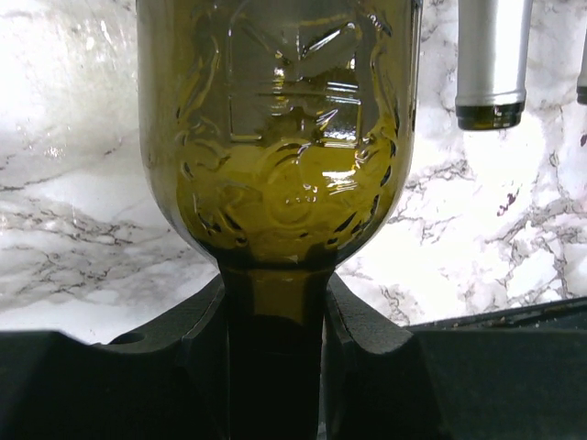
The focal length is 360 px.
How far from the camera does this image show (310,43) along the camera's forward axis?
6.5 cm

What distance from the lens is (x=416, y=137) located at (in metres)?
0.21

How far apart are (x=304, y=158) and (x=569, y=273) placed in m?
0.35

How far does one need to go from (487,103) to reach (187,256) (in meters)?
0.16

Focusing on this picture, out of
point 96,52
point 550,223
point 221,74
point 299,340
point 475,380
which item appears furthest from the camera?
point 550,223

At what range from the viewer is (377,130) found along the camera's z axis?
77mm

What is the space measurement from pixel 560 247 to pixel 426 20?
0.744 ft

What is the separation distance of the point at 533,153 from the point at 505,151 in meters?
0.03

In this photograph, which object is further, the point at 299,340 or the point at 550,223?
the point at 550,223

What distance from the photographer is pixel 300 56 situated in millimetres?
65

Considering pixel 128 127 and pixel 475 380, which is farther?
pixel 128 127

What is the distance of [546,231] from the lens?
286 millimetres

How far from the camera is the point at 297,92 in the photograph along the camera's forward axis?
67 mm

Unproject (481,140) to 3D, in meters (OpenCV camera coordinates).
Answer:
(0.121, -0.055, 0.233)

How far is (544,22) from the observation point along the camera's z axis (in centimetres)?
22.5

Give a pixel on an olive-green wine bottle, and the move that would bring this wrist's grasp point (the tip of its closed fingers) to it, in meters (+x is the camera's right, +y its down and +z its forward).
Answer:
[284,137], offset (0.004, -0.035, -0.080)

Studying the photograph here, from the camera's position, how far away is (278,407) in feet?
0.32

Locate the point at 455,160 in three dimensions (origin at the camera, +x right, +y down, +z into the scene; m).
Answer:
(0.101, -0.041, 0.228)
